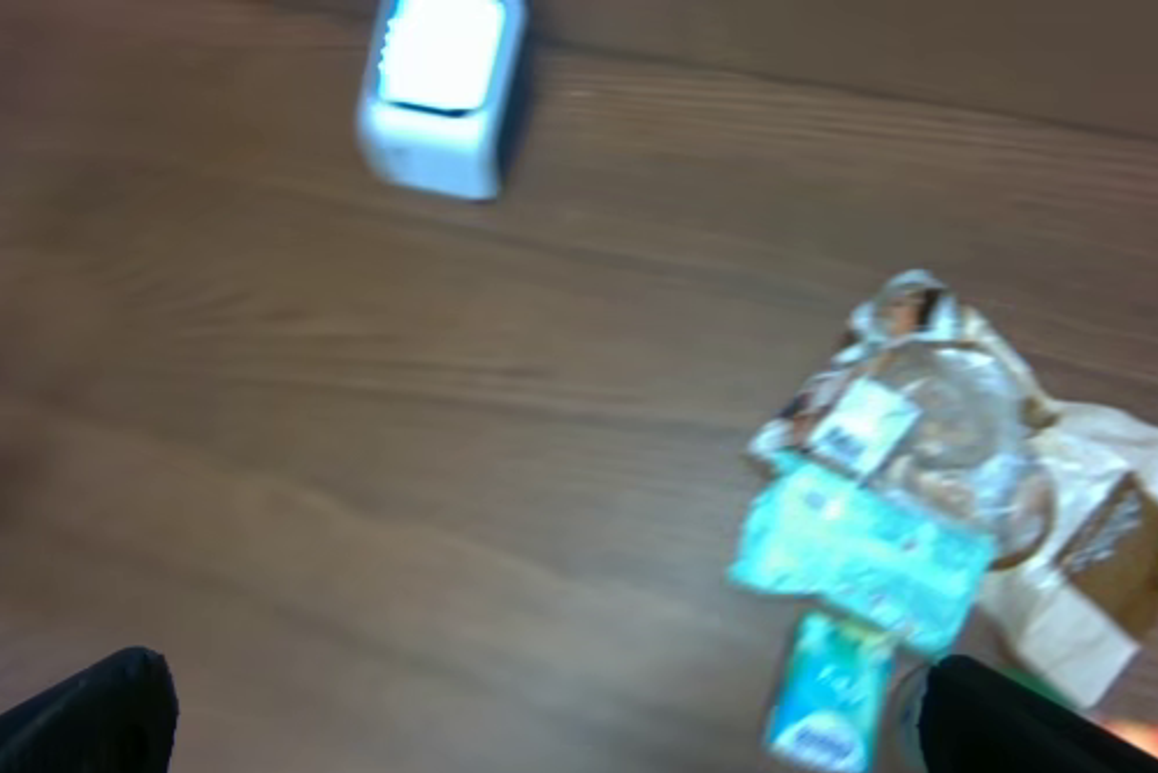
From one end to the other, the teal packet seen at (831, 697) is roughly 7.8 cm.
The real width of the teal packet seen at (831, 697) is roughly 5.0 cm.
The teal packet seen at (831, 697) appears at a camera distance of 39.4 cm.
